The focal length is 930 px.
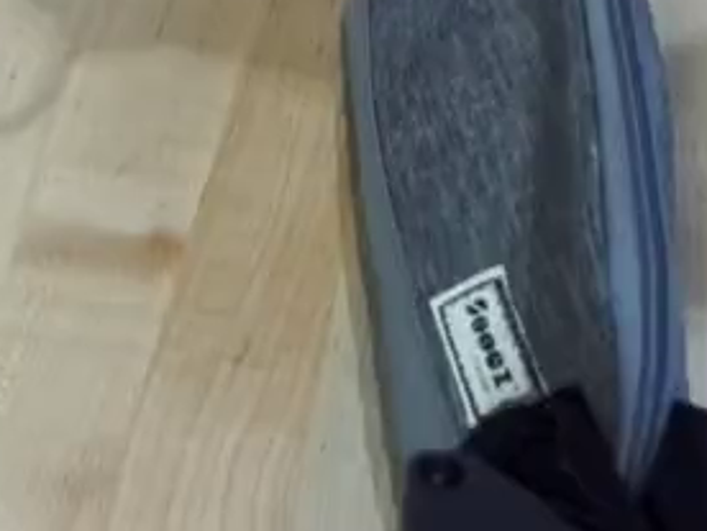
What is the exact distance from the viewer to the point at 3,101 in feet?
0.982

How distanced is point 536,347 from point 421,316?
29 millimetres

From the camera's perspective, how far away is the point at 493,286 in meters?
0.203

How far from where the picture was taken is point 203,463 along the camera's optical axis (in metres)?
0.240

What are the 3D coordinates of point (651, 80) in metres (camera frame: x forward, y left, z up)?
(0.191, -0.061, 0.037)

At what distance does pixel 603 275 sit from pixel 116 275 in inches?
5.78

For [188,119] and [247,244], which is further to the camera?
[188,119]

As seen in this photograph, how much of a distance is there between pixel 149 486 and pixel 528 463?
110 mm

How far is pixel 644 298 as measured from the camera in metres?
0.174

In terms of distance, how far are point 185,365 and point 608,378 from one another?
12.4 cm

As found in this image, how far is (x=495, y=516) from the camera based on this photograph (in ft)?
0.475

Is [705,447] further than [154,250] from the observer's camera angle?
No

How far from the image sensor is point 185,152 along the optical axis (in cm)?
29.7

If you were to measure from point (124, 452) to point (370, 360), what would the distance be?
0.071 meters

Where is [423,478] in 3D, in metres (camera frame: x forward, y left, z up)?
(0.154, -0.012, -0.036)

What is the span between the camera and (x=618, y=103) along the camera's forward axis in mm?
187

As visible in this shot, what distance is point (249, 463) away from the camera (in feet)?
0.791

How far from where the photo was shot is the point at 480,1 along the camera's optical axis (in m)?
0.220

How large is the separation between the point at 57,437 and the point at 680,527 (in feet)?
0.512

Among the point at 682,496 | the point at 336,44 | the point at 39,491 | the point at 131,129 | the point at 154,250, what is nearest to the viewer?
the point at 682,496

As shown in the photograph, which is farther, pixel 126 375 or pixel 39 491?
pixel 126 375

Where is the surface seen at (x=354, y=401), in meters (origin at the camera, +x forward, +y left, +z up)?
(0.255, 0.000, -0.038)

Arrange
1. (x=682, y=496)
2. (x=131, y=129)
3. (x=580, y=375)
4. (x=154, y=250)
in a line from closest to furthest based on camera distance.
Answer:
(x=682, y=496) < (x=580, y=375) < (x=154, y=250) < (x=131, y=129)
